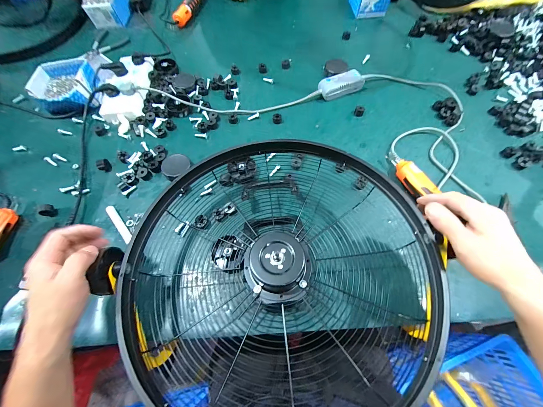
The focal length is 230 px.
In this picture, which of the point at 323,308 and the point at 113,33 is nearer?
the point at 323,308

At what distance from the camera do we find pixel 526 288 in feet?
0.878

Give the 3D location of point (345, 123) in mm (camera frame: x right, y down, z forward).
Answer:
(194, -209, 611)

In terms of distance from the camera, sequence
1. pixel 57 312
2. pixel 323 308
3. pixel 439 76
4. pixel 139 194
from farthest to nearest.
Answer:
pixel 439 76
pixel 139 194
pixel 323 308
pixel 57 312

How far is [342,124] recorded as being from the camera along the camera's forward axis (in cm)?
61.0

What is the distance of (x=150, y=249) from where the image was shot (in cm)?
39.4

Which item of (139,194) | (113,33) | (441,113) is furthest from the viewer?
(113,33)

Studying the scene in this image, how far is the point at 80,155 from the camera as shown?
0.571 metres

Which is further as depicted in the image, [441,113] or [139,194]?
[441,113]

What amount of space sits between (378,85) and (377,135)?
0.178 m

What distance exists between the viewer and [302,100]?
0.641m

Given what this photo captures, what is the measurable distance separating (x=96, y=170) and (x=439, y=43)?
1039 millimetres

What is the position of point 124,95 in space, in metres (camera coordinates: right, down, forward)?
(-0.386, -0.283, 0.610)

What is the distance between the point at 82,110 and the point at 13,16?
2.337 feet

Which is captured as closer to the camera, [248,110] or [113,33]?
[248,110]

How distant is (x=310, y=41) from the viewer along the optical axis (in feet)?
2.487

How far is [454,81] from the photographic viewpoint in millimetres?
654

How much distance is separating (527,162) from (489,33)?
458mm

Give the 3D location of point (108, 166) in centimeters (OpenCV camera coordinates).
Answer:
(-38.2, -8.7, 54.5)

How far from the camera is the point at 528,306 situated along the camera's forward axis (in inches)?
10.32

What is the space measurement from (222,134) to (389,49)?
1.952 feet

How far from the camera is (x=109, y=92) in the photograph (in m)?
0.598

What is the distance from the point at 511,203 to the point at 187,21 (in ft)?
3.451
